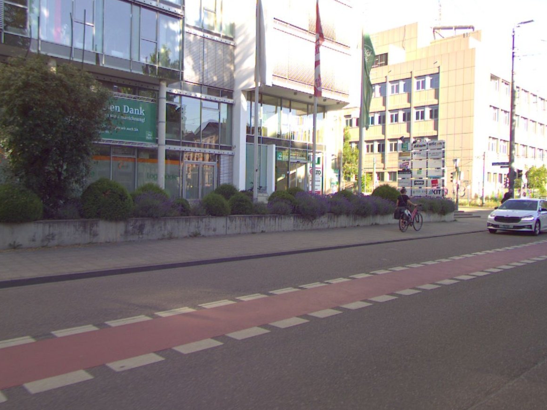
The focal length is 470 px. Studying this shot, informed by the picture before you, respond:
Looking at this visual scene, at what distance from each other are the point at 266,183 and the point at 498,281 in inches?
853

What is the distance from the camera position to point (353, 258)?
11.4 metres

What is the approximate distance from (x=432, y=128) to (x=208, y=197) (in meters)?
66.0

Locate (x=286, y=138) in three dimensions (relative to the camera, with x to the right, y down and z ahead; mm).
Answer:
(769, -4231, 30903)

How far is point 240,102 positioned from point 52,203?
16957 millimetres

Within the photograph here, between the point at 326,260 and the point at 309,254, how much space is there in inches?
43.9

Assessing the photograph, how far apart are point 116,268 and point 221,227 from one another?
19.3 ft

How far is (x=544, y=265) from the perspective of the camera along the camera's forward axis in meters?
10.6

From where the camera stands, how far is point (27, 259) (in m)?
9.03

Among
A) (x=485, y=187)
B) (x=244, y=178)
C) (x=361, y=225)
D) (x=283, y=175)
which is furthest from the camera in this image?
(x=485, y=187)

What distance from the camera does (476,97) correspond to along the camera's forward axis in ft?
228

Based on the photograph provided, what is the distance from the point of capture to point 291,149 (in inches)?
1263

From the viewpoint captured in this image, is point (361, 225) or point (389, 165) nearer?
point (361, 225)

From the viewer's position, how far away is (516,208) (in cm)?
1979

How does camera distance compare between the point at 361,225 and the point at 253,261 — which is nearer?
the point at 253,261

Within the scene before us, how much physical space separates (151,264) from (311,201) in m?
9.00

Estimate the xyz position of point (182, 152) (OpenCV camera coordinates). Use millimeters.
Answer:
(-5140, -2819, 25568)

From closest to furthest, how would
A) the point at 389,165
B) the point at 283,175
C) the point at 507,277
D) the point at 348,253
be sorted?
the point at 507,277 → the point at 348,253 → the point at 283,175 → the point at 389,165

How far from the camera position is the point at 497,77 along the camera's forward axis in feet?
248

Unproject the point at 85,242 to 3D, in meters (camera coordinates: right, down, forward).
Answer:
(-4.72, 0.90, 11.28)

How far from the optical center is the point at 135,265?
30.0 feet

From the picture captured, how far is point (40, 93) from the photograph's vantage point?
1057cm

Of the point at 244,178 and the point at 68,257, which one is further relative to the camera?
the point at 244,178
